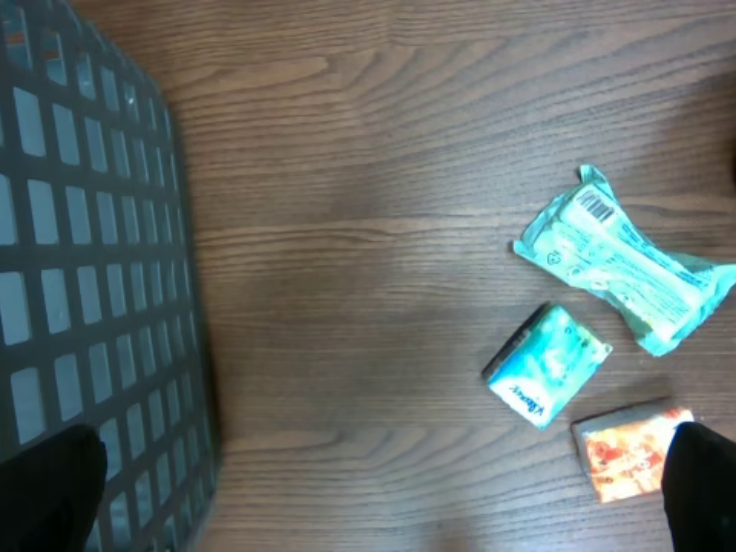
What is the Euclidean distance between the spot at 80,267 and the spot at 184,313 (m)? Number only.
0.124
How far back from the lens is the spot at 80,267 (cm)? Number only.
21.8
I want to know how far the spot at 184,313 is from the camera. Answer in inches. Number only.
13.3
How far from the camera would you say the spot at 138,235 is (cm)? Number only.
28.0
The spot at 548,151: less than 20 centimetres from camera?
no
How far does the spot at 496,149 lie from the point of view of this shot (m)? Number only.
0.360
